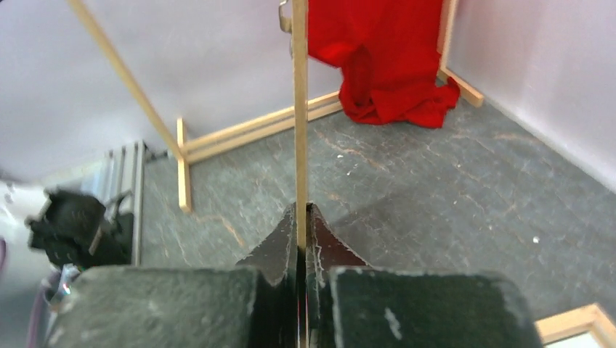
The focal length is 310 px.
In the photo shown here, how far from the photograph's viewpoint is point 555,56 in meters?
0.489

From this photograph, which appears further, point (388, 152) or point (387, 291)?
point (388, 152)

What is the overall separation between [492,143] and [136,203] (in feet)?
2.176

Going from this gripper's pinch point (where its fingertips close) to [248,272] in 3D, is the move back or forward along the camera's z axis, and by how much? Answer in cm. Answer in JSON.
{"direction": "back", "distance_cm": 11.5}

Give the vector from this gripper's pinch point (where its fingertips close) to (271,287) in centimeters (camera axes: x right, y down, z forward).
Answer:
(-0.3, -0.2, -10.8)

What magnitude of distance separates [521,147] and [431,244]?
25.5 cm

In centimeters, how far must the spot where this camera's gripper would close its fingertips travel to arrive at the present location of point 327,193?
38.9

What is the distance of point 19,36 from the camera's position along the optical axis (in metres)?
0.528

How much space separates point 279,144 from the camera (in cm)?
64.3

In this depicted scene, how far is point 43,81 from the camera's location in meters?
0.583

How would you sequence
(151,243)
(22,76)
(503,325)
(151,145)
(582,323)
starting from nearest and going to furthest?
1. (503,325)
2. (582,323)
3. (151,243)
4. (22,76)
5. (151,145)

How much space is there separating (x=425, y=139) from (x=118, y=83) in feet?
2.016

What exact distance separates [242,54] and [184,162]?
0.257 m

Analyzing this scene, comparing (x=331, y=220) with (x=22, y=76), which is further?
(x=22, y=76)

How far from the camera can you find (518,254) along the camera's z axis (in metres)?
0.413

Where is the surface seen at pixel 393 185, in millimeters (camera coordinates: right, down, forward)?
(145, 17, 523)

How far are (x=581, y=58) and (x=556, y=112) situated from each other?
0.093 metres

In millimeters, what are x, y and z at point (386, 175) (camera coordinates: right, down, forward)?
(137, 0, 541)

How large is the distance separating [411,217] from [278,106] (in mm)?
438

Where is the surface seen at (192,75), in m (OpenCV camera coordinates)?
(-0.242, -0.211, 0.663)

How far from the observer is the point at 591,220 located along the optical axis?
42.5cm

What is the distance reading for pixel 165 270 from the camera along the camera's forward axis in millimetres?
34

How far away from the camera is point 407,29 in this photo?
616 millimetres

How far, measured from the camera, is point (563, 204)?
44.7 cm

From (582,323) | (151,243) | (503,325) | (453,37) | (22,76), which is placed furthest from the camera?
(453,37)

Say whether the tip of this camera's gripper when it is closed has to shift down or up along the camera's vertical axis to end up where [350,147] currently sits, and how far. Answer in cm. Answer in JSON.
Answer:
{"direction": "up", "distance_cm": 6.9}

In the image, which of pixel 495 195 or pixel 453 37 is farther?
pixel 453 37
